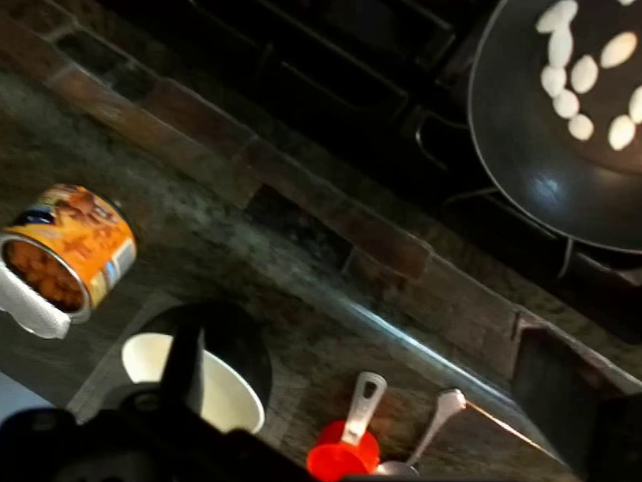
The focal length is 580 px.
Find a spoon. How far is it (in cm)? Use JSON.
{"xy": [435, 424], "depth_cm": 43.2}
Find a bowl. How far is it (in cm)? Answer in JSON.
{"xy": [234, 399], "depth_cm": 42.7}
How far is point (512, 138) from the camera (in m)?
0.36
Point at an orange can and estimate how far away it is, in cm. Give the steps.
Position in the image: (84, 238)
Opposite edges: (11, 223), (103, 299)
Size in the image = sqrt((103 - 11)**2 + (299 - 223)**2) = 119 px
Real size ~ 7.9 cm
Distance from the camera = focal length * real size / size in the image = 580 * 7.9 / 119 = 38.5 cm
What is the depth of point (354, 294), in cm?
40.0
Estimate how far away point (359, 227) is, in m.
0.53
